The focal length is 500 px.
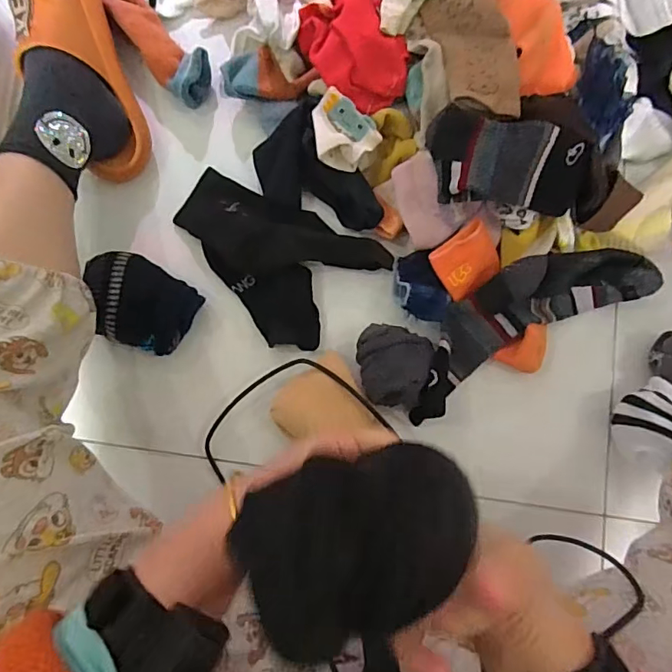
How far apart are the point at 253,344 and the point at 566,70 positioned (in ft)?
1.434

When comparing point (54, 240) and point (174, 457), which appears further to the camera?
point (174, 457)

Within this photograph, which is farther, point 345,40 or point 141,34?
point 141,34

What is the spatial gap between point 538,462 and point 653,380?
0.145m

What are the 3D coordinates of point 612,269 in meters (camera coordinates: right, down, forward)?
(0.294, -0.071, 0.533)

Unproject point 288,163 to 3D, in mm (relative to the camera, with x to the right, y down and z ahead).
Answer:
(-52, -188, 538)

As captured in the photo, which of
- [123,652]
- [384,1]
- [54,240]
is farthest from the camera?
[384,1]

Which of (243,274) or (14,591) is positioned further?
(243,274)

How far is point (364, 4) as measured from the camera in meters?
0.486

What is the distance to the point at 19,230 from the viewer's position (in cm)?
41.9

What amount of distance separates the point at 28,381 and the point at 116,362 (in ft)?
0.590

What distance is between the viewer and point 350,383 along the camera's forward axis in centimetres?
51.4

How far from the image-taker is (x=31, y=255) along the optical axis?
422 millimetres

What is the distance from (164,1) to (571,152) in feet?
1.610

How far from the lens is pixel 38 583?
0.324 meters

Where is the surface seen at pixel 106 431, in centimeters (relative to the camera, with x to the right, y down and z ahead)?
(-24.0, 9.9, 52.6)

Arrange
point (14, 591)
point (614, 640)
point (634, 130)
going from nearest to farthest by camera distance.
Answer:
point (14, 591) → point (614, 640) → point (634, 130)

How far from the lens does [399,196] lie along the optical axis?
0.514 metres

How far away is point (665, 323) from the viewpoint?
1.845 ft

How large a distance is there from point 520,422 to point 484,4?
42.9cm

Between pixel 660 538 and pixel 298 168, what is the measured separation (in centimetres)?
49.9

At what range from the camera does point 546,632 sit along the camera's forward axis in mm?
266

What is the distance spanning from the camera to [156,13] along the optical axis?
0.570 meters
